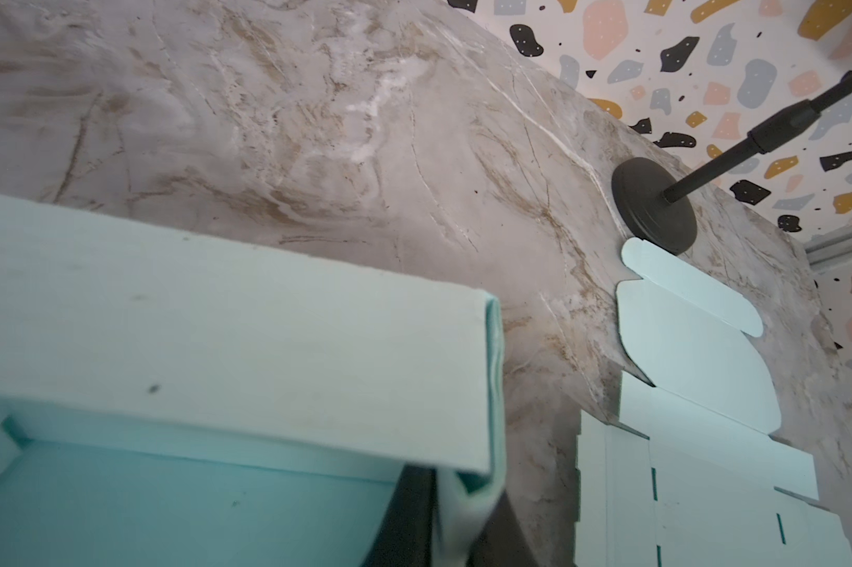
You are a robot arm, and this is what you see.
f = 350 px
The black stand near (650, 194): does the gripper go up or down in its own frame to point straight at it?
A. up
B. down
B
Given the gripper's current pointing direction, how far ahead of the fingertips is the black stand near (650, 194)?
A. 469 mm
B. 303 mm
B
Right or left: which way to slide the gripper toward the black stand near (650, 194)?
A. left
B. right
B
